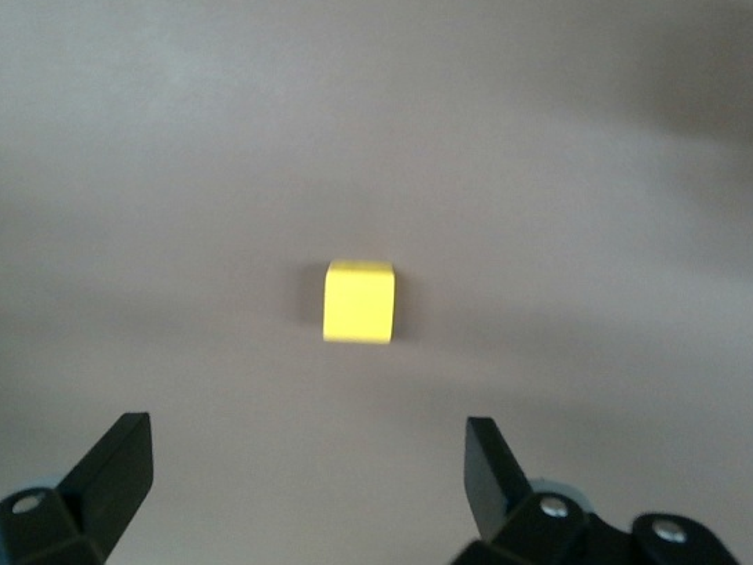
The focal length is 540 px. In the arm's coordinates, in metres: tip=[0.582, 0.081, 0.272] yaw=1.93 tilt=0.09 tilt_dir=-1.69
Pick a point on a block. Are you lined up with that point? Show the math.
Block: pixel (359, 301)
Going straight down, the gripper lands at: (355, 294)
Offset right in the picture ≈ 0.004 m
Offset up in the picture ≈ -0.006 m
Picture right, in the arm's axes = (cos(yaw), sin(yaw)) = (cos(1.93), sin(1.93)) = (-0.352, 0.936)
Picture up, in the arm's axes = (-sin(yaw), cos(yaw)) = (-0.936, -0.352)
Move = offset right × picture right + offset up × picture up = 0.004 × (-0.352, 0.936) + (-0.006) × (-0.936, -0.352) = (0.004, 0.006) m
Goal = tip + move = (0.582, 0.081) + (0.004, 0.006) = (0.586, 0.087) m
Distance to move = √(0.004² + 0.006²) = 0.007 m
Lined up (within 0.02 m)? 0.007 < 0.02, so yes
